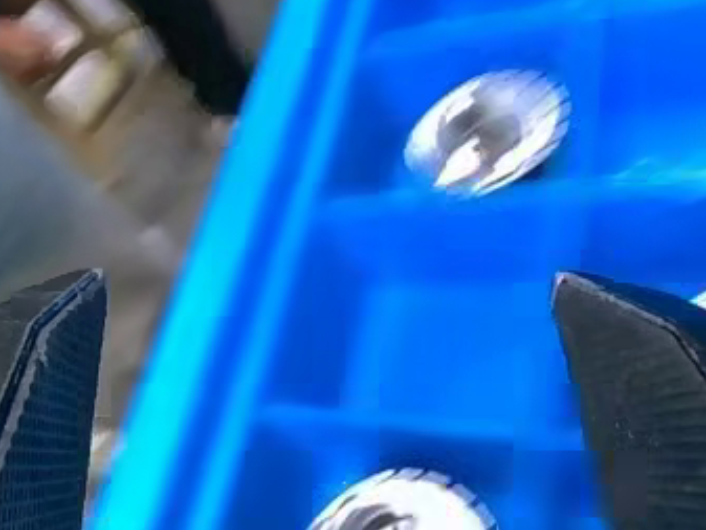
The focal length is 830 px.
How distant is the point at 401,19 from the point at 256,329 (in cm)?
10.1

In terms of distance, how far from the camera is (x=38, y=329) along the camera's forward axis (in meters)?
0.08

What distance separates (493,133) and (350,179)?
0.04m

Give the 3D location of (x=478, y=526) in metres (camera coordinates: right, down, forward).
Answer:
(0.022, 0.046, 0.153)

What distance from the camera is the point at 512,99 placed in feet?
0.65

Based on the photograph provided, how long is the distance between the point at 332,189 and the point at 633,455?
0.11 metres

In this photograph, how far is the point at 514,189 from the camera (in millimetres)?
184

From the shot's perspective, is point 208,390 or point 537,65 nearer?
point 208,390

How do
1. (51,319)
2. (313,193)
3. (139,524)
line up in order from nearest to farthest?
(51,319), (139,524), (313,193)

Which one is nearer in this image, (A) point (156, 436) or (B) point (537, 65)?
(A) point (156, 436)

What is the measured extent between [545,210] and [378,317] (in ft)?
0.14

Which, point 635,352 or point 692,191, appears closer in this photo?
point 635,352

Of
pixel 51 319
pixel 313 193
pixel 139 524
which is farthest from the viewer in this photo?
pixel 313 193

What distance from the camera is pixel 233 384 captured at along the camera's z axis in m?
0.16

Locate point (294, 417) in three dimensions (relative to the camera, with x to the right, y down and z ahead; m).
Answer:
(-0.012, 0.031, 0.170)

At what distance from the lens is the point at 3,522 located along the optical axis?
0.06 m

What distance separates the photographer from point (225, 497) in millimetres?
154

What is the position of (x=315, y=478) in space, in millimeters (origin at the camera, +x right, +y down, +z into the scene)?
(-8, 44, 173)

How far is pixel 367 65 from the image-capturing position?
209 millimetres

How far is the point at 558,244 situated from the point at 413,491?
0.192 ft

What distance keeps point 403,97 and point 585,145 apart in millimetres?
48

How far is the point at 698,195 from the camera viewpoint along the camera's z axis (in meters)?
0.16

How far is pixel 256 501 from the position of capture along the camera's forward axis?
16.0 cm
